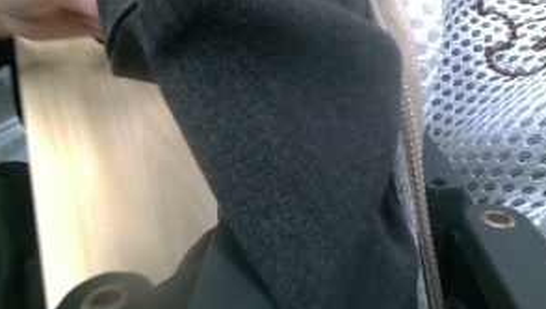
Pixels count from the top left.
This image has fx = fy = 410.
The picture puts the cloth located at (292, 138) at a depth of 62 millimeters.
The picture puts the point at (249, 177) at a depth of 63 millimeters.
The picture puts the point at (337, 142) at a depth of 64 millimeters.
The picture puts the point at (82, 172) at a depth of 253 millimeters.
The picture puts the point at (392, 295) at a depth of 68 millimeters.
